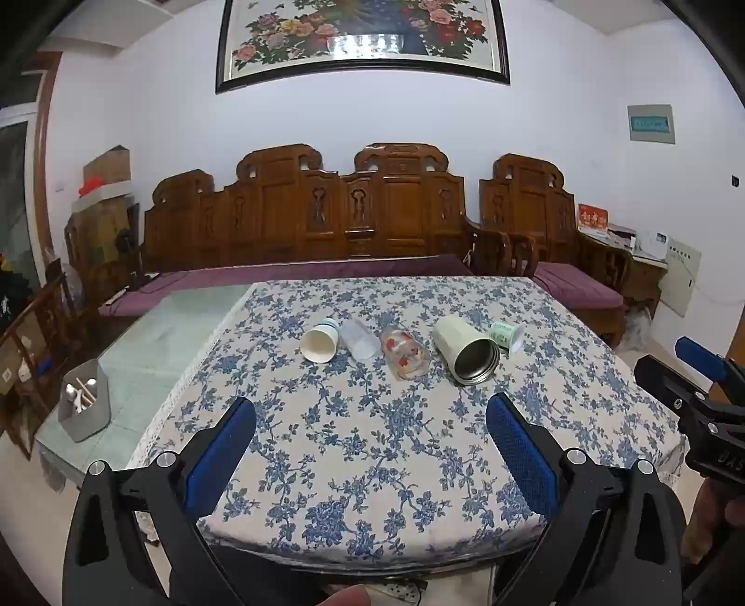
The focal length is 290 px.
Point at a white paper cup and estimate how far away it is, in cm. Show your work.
Pixel: (319, 344)
Endpoints: (304, 356), (339, 330)
Apparent size = sqrt((339 - 304)^2 + (356 - 330)^2) = 44 px
Actual size ≈ 8.4 cm
Distance from the camera = focal length * actual size / apparent size = 290 * 8.4 / 44 = 55.4 cm
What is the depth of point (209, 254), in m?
1.526
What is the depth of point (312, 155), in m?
1.390
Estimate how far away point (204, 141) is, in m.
1.324
